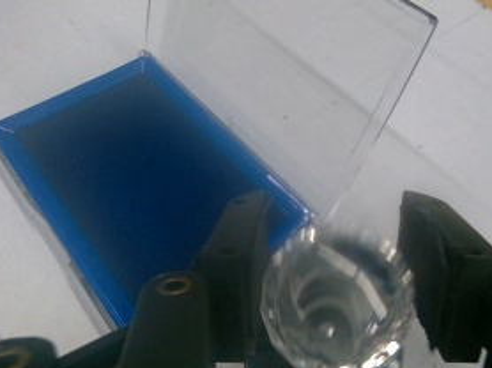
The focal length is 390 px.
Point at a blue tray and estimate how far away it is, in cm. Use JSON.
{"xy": [128, 163], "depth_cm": 17.0}
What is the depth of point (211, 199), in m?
0.162
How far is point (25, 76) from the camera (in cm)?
21.3
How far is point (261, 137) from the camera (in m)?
0.200
